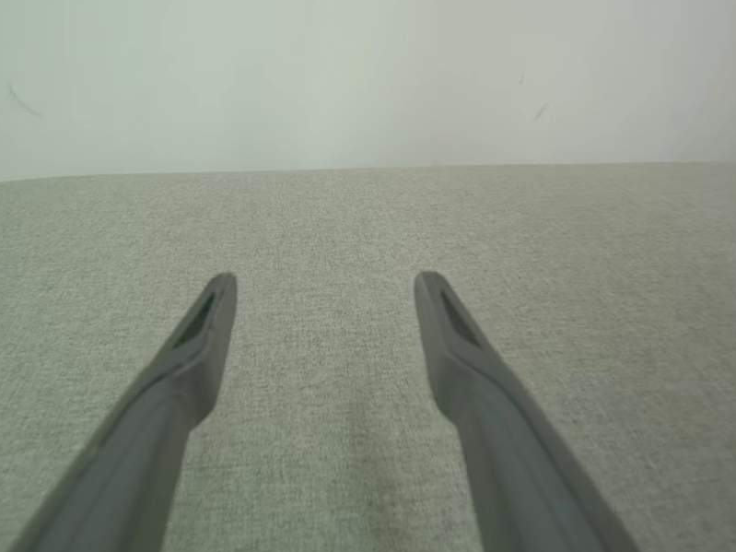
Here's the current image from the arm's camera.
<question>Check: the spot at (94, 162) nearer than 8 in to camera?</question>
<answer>no</answer>
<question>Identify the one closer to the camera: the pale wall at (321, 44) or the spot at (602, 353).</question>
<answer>the spot at (602, 353)</answer>
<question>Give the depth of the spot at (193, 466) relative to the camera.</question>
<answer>137 mm</answer>
